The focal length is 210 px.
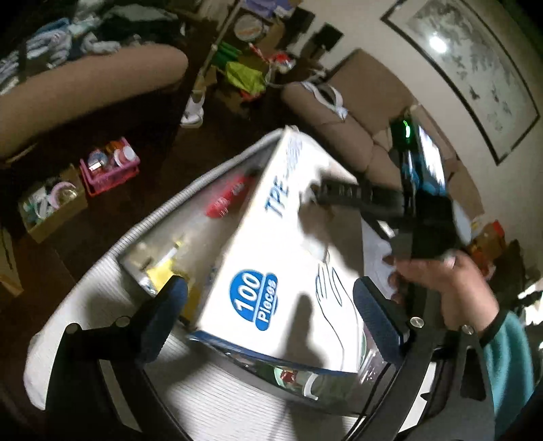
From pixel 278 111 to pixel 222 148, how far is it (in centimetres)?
38.5

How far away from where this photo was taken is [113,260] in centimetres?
19.1

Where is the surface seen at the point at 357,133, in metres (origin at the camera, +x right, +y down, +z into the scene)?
(0.520, -0.504, 1.095)

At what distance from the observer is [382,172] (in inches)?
39.99

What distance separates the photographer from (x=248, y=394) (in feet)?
0.616

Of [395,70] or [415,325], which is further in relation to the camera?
[395,70]

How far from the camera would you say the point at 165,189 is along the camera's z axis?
75.1cm

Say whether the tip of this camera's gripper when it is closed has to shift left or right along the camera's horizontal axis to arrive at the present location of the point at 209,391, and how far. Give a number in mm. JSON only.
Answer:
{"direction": "left", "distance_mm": 69}

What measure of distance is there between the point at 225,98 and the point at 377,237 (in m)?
1.326

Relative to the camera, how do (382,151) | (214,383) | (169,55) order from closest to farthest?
1. (214,383)
2. (169,55)
3. (382,151)

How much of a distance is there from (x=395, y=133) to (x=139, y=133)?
0.864m

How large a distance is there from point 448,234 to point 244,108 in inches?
52.47

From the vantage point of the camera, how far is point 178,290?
3.92 inches

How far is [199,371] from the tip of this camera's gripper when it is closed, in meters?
0.165

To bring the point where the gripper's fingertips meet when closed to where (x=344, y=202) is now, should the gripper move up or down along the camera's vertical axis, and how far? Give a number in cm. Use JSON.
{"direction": "up", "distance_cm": 5.0}

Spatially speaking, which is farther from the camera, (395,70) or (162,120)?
(395,70)

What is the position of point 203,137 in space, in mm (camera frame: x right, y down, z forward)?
(-347, -425, 1002)

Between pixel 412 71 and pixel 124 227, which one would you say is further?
pixel 412 71

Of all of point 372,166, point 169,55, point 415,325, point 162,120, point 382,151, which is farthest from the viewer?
point 382,151

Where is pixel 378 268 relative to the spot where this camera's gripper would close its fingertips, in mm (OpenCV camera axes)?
(153, 35, 132)

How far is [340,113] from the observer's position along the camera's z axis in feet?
3.414

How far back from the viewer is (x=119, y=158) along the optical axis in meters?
0.558

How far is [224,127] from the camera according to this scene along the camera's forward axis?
1.129 meters

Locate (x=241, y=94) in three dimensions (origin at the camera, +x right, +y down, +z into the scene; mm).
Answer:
(-180, -780, 1147)

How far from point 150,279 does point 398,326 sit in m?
0.220

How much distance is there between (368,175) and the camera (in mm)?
1014

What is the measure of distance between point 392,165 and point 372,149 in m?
0.174
